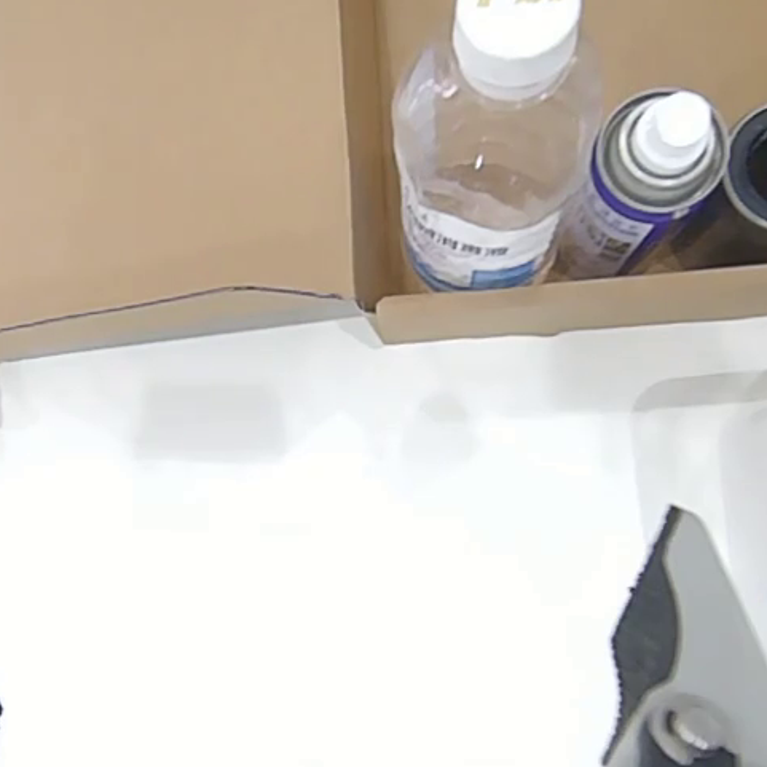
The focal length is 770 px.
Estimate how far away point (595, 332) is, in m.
0.351
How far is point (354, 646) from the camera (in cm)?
37.1
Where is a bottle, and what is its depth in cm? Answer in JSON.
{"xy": [499, 107], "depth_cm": 20.7}
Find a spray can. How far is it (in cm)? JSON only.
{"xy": [656, 160], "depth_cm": 24.7}
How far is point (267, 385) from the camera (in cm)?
38.0
